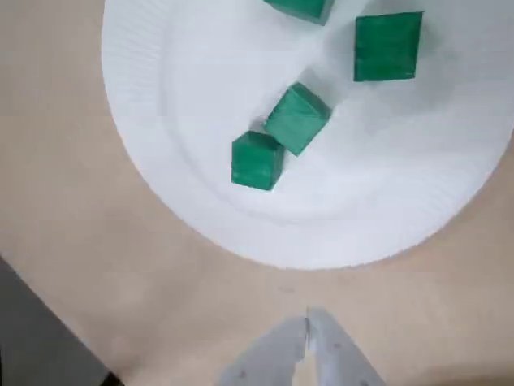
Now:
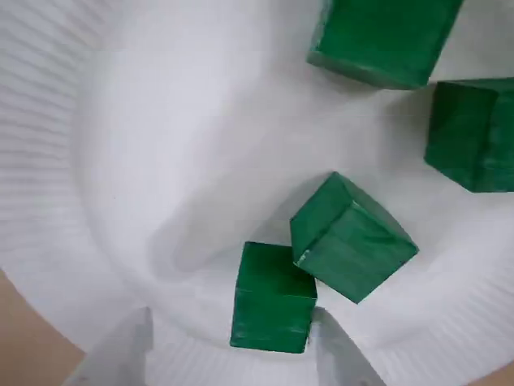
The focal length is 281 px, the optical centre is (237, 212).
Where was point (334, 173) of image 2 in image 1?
[296, 82]
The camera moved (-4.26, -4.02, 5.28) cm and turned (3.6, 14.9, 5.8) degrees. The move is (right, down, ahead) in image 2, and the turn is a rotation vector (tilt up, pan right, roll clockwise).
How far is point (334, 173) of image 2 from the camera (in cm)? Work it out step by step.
Match in image 1: (296, 82)
Lens distortion: small
With the camera's turn undone = (296, 82) rotated by (-3.6, -14.9, -5.8) degrees = (210, 103)
Shift in x = 210 - 334 = -124 px
Pixels from centre = 210 - 237 = -27 px
Depth = (focal length * move right - pixels from centre * move ahead) / shift = (281 * (-4.26) - (-27) * 5.28) / (-124) = (-1197.06 - (-142.56)) / (-124) = -1054.5 / (-124) = 8.5 cm
